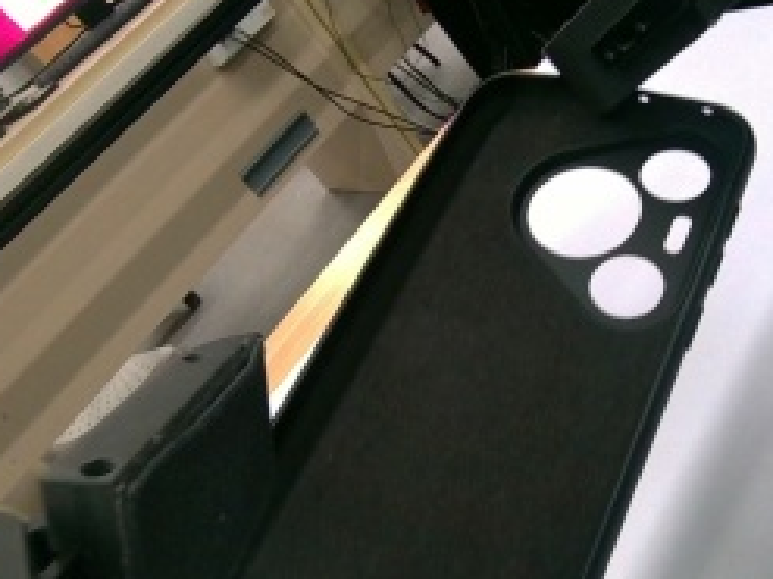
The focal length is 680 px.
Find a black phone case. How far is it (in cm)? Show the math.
Position in the image: (464, 430)
Opposite edges: (321, 345), (641, 464)
Size in the image = sqrt((641 - 321)**2 + (464 - 345)**2) = 341 px
Real size ~ 7.8 cm
Distance = focal length * real size / size in the image = 680 * 7.8 / 341 = 15.6 cm
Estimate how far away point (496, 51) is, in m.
1.464
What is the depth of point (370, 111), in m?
1.650
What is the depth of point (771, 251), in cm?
30.3
